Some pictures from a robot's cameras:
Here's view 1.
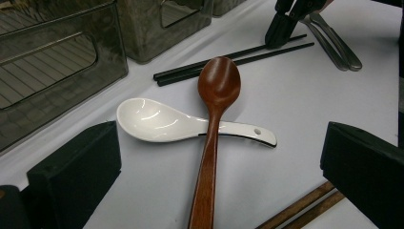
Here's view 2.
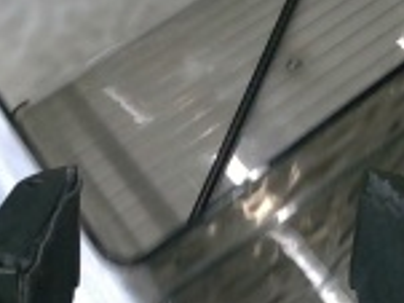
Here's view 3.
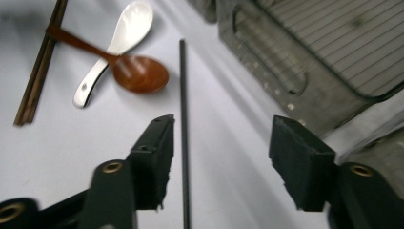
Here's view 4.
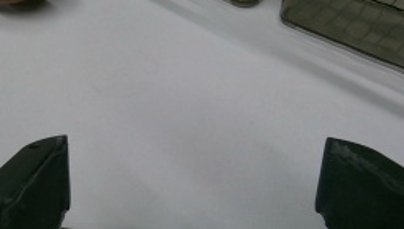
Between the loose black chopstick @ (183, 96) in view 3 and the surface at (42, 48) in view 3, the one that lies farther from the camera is the surface at (42, 48) in view 3.
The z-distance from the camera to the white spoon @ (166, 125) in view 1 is 174 mm.
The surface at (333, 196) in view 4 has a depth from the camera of 93 mm.
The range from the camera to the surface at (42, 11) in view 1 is 266 mm.
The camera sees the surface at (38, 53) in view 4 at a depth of 209 mm.
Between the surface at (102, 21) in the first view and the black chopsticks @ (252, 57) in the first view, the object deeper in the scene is the black chopsticks @ (252, 57) in the first view.
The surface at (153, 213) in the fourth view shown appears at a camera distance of 141 mm.
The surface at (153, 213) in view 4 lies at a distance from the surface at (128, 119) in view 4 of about 54 mm.
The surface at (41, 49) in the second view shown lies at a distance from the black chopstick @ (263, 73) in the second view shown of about 110 mm.
